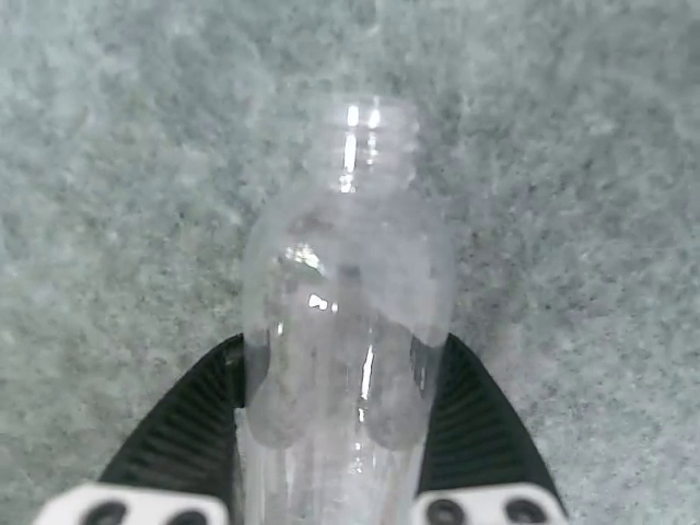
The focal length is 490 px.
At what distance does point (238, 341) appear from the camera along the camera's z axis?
124mm

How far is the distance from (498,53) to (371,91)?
2.9 centimetres

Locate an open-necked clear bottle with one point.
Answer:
[345, 284]

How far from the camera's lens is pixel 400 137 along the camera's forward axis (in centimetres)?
10.9

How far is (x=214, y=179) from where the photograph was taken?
11.7 centimetres

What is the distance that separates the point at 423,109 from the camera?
0.369 feet

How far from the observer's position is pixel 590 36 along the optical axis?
108mm

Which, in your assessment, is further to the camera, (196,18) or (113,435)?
(113,435)

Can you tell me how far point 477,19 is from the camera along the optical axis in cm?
10.6

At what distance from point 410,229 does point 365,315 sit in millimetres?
23

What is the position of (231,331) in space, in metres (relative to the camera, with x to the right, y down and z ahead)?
(-0.034, 0.018, 0.130)

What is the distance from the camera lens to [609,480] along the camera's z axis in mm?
156

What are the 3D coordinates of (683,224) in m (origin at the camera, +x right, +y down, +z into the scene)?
(0.081, -0.010, 0.125)

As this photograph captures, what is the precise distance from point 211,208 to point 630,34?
103mm

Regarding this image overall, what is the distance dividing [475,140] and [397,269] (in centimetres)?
3.5

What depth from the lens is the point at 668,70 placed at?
11.1 centimetres
